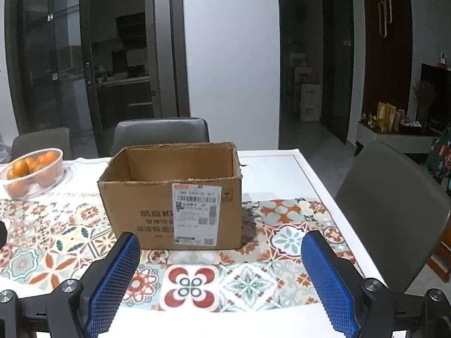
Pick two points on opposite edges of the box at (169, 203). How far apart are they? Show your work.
True span ≈ 20.2 cm
Opposite edges: (169, 144), (169, 249)
Span in pixels = 249 - 144 = 105 px
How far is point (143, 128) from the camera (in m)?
0.864
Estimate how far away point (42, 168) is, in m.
0.646
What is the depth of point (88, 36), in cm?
142.3
